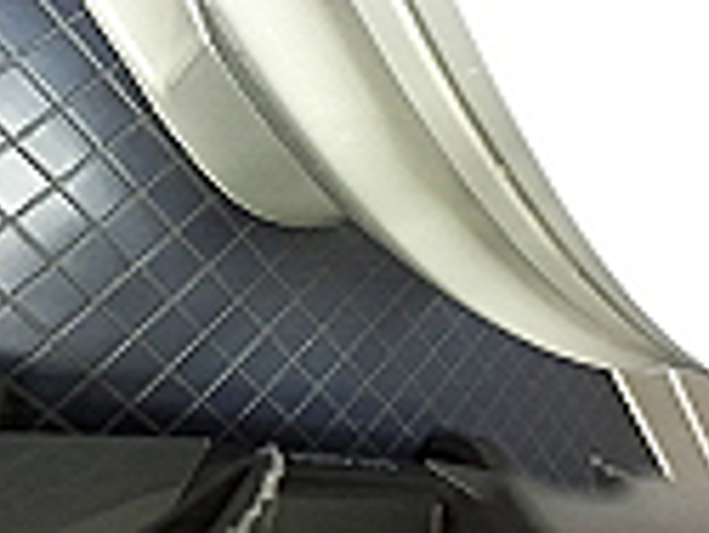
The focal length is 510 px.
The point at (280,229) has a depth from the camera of 616 millimeters.
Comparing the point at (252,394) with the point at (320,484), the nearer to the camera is the point at (320,484).
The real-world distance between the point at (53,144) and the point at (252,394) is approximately 342 millimeters.
